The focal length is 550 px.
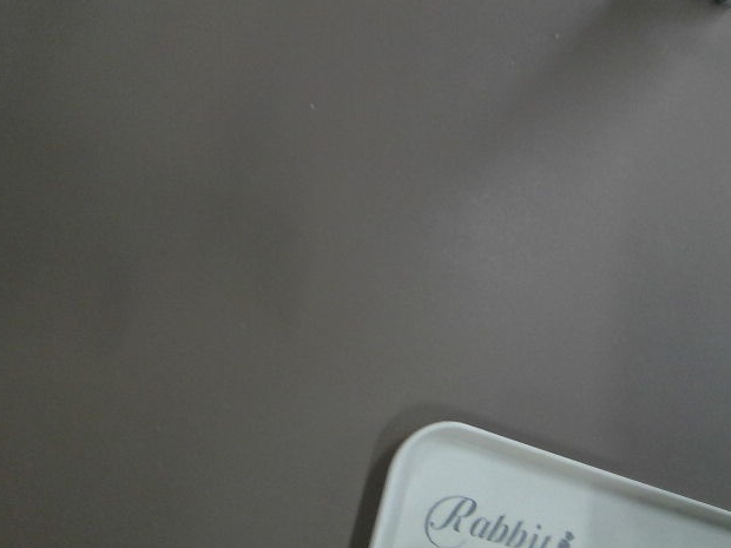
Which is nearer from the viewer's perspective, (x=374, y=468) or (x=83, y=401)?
(x=83, y=401)

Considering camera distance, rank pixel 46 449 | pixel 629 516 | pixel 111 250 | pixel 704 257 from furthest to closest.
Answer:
pixel 704 257
pixel 629 516
pixel 111 250
pixel 46 449

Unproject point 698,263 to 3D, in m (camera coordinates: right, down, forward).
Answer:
(0.227, -0.007, 0.373)

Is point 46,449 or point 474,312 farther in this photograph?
point 474,312

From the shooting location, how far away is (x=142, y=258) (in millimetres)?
277

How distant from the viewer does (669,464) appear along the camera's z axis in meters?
0.334

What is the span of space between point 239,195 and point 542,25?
0.246m

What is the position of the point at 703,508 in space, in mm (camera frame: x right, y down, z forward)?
(202, 140, 325)

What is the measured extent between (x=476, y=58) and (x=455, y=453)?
24.8 cm

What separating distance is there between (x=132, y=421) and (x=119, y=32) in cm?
20.8

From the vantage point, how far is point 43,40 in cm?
28.8

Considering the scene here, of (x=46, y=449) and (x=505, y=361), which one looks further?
(x=505, y=361)

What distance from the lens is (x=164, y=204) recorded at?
286 millimetres

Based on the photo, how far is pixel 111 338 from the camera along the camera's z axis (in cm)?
26.6

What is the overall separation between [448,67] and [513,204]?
3.84 inches

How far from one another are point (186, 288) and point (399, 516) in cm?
16.1

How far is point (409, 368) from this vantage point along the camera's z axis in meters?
0.303

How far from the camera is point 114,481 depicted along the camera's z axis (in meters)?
0.253

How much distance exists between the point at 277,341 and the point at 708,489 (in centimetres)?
28.1

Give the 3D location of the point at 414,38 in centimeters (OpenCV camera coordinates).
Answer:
(3.1, -15.1, 35.0)

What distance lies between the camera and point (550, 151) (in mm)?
360

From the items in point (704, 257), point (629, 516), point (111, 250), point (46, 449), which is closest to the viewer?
point (46, 449)

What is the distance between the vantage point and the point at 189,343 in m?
0.275
